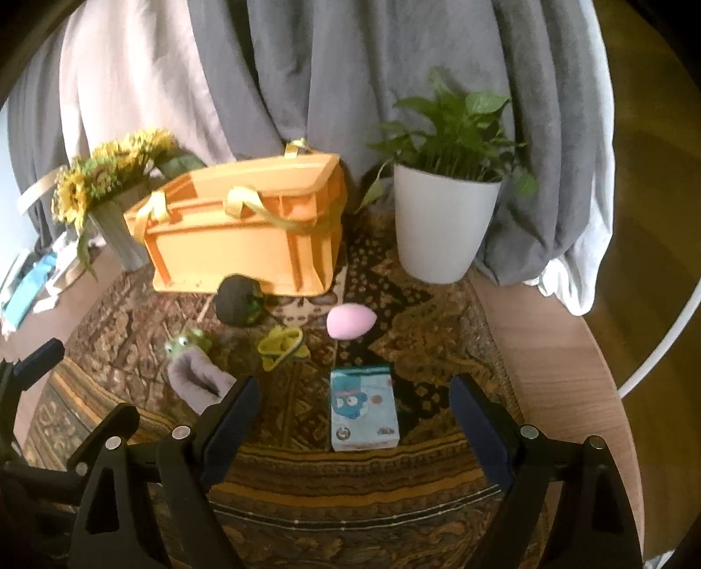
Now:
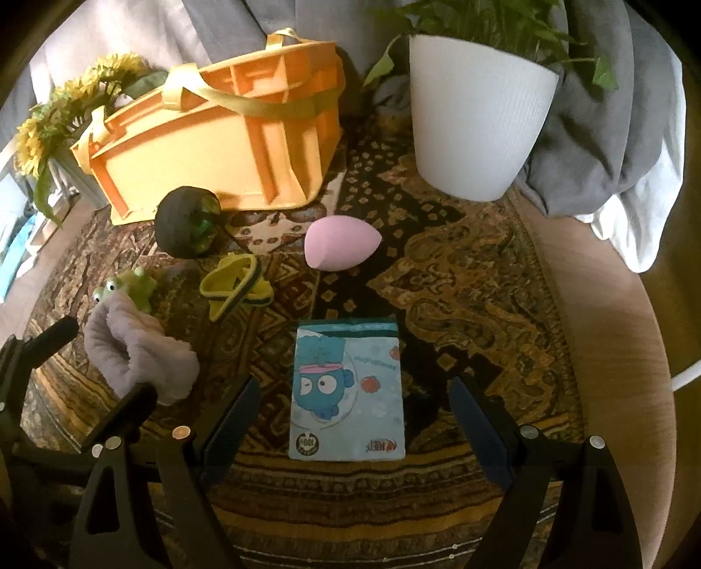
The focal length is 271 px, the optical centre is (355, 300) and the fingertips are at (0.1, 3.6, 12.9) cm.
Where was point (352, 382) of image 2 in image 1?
[366, 399]
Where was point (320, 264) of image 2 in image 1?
[338, 335]
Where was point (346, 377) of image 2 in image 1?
[363, 396]
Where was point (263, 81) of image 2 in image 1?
[299, 206]
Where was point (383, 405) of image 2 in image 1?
[385, 410]
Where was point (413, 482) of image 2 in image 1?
[407, 462]
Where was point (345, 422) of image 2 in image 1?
[364, 419]
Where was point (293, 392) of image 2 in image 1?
[332, 407]
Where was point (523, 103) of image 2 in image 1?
[473, 214]
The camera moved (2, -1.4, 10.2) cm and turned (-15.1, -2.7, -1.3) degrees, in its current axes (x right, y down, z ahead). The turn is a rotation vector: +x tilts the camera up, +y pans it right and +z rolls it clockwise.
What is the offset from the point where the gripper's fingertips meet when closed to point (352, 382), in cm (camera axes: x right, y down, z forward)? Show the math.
Match in image 1: (366, 399)
Lens distortion: too large to triangulate
Estimated depth ≈ 11.9 cm
Right of the camera = (x - centre x) × depth / focal length = (352 - 355) × 11.9 / 271 = -0.1 cm
Down from the camera = (y - centre y) × depth / focal length = (382 - 300) × 11.9 / 271 = 3.6 cm
From the fingertips = (right, down, depth) - fingertips = (-0.1, 3.6, 11.9) - (0.1, 3.6, 12.9) = (-0.2, 0.0, -1.0) cm
Between the fingers? yes
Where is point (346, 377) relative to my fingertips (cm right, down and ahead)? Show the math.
Match in image 1: (363, 396)
Lens distortion: too large to triangulate
Estimated depth ≈ 12.1 cm
Right of the camera = (x - centre x) × depth / focal length = (346 - 355) × 12.1 / 271 = -0.4 cm
Down from the camera = (y - centre y) × depth / focal length = (377 - 300) × 12.1 / 271 = 3.4 cm
From the fingertips = (right, down, depth) - fingertips = (-0.4, 3.4, 12.1) - (0.1, 3.6, 12.9) = (-0.5, -0.2, -0.8) cm
Between the fingers? yes
